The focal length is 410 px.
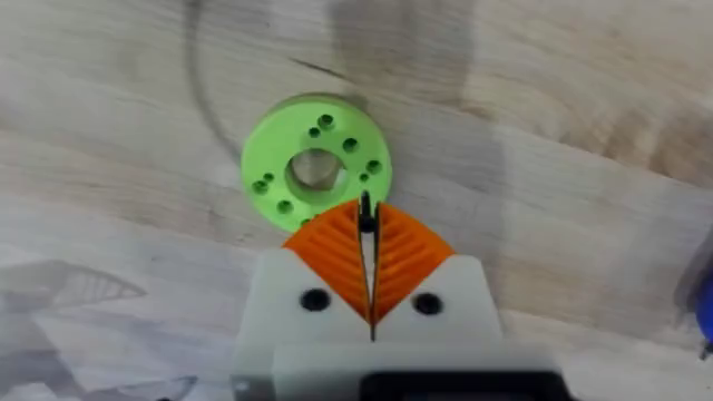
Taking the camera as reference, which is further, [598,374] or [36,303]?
[598,374]

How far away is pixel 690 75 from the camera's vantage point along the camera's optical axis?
0.236m

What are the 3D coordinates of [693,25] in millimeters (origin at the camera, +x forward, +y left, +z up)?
(221, -180, 92)

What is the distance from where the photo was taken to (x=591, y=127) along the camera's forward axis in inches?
9.85

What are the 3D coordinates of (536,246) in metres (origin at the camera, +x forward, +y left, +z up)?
(0.295, -0.126, -0.038)

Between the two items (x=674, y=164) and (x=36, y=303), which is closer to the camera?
(x=674, y=164)

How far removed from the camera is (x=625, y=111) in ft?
0.806

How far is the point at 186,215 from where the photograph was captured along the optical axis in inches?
10.82

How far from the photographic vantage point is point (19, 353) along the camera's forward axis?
13.27 inches

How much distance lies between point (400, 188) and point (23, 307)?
0.303 meters

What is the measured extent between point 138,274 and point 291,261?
199 mm

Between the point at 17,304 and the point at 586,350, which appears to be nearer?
the point at 17,304

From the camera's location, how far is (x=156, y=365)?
34.9cm

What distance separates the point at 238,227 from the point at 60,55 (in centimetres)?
14.0

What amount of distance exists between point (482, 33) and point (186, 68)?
16.4 cm

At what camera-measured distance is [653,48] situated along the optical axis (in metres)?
0.227

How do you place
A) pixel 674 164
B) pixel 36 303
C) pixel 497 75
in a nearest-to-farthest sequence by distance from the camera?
pixel 497 75 → pixel 674 164 → pixel 36 303

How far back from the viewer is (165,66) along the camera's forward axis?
22.5 centimetres

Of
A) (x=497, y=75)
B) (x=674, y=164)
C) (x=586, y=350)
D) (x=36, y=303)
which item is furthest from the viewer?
(x=586, y=350)

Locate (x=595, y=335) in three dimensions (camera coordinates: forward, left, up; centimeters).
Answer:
(34.2, -19.6, -11.9)

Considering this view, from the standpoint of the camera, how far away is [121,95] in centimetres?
23.2

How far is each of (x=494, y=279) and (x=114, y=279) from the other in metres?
0.283

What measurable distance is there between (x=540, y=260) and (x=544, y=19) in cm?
16.9
